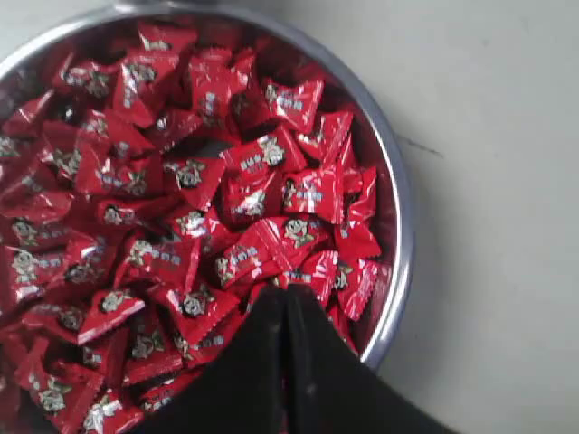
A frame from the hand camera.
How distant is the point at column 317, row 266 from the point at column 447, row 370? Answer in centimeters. 8.3 cm
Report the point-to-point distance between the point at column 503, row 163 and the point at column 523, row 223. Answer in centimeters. 3.4 cm
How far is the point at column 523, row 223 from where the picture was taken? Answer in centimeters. 23.4 cm
